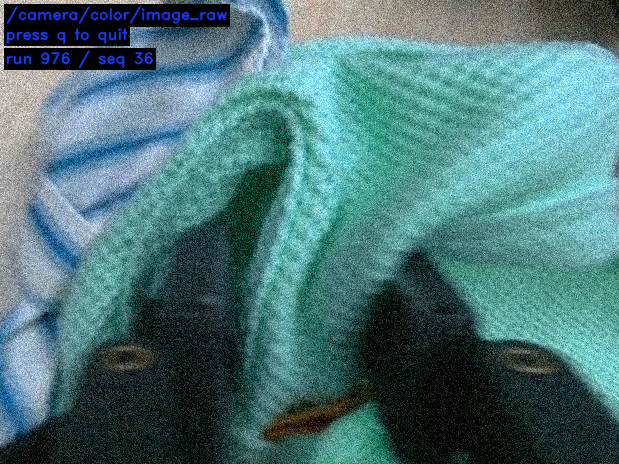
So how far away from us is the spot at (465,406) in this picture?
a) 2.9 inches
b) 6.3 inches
a) 2.9 inches
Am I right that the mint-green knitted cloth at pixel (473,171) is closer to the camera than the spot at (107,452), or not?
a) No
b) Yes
a) No
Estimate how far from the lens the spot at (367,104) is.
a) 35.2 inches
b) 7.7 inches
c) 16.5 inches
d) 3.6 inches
d) 3.6 inches
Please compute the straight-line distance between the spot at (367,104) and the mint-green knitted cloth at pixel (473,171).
0.8 inches
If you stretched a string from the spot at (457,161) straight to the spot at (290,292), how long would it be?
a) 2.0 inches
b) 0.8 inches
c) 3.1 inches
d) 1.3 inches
d) 1.3 inches
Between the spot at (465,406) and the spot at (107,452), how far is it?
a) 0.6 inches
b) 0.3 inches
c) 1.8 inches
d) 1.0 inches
c) 1.8 inches
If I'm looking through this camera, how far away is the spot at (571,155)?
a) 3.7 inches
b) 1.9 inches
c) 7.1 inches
a) 3.7 inches
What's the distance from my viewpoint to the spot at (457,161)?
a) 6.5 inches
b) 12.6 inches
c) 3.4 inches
c) 3.4 inches
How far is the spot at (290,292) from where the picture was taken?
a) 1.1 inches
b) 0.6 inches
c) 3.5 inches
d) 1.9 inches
c) 3.5 inches
